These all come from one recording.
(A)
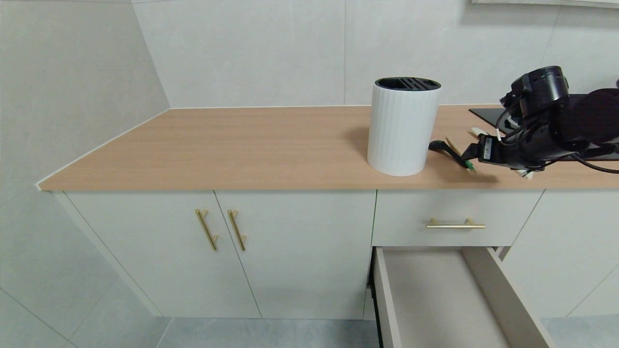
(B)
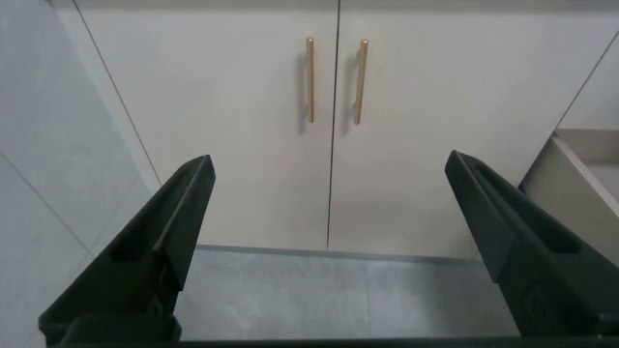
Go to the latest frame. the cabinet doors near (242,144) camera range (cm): 62.5
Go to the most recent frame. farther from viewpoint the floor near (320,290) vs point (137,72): floor near (320,290)
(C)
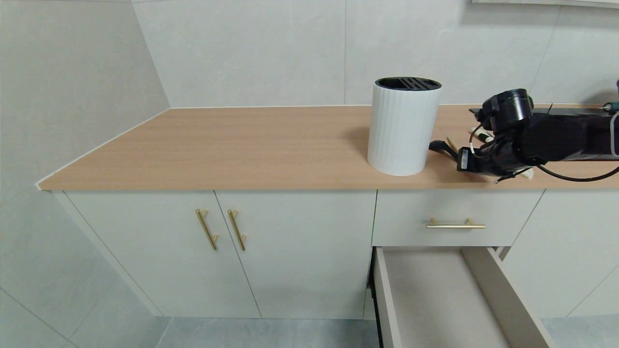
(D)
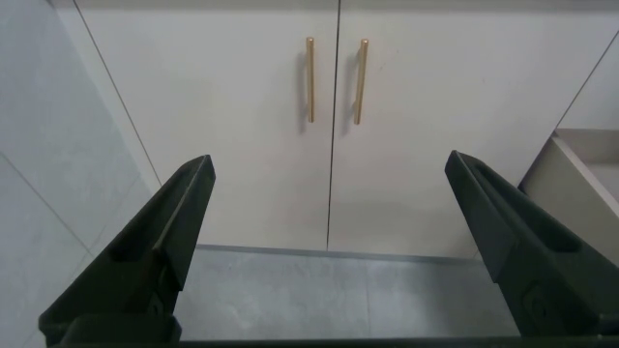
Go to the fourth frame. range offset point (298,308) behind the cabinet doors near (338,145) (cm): 26.0
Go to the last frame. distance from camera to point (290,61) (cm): 50.2
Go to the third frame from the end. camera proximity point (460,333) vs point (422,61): point (422,61)
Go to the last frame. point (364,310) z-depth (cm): 86.9
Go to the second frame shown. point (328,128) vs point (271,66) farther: point (328,128)
